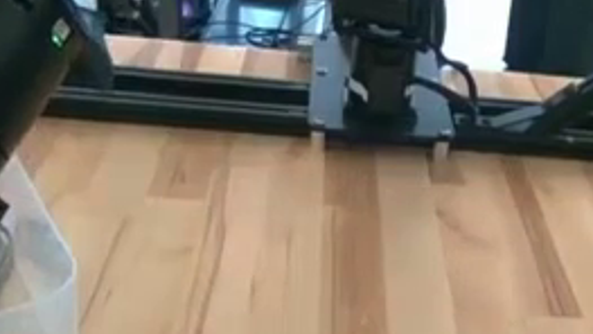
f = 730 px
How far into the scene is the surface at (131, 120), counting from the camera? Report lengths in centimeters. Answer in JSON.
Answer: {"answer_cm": 66.5}
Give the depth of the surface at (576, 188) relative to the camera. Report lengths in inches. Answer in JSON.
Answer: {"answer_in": 24.0}
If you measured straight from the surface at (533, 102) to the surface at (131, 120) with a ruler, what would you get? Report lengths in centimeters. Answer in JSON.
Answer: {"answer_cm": 37.6}
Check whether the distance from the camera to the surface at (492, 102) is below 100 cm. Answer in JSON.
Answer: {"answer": true}
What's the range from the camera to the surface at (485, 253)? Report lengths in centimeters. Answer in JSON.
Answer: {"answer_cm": 52.4}
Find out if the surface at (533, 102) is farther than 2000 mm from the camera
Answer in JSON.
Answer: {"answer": false}
